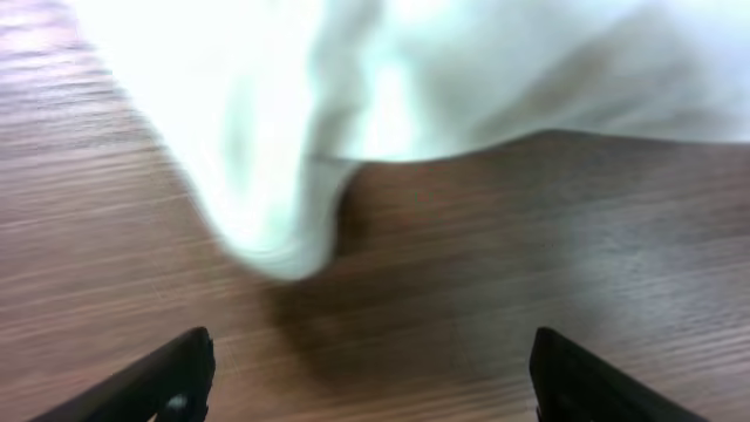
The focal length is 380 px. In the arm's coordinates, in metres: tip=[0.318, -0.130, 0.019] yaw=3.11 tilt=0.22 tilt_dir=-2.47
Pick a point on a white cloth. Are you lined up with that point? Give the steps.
White cloth: at (350, 106)
Going straight down, the gripper lands at: (356, 284)
Error right in the picture ≈ -0.002 m
Error up in the picture ≈ 0.057 m
Picture right, in the arm's axes = (cos(yaw), sin(yaw)) = (cos(3.11), sin(3.11)) = (-1.000, 0.032)
Picture up, in the arm's axes = (-sin(yaw), cos(yaw)) = (-0.032, -1.000)
Move = error right · picture right + error up · picture up = -0.002 · (-1.000, 0.032) + 0.057 · (-0.032, -1.000) = (0.000, -0.057) m
Target = tip + move = (0.318, -0.130) + (0.000, -0.057) = (0.318, -0.187) m
Length of the move = √(0.000² + (-0.057)²) = 0.057 m
Lined up (within 0.02 m)? 0.057 ≥ 0.02, so no
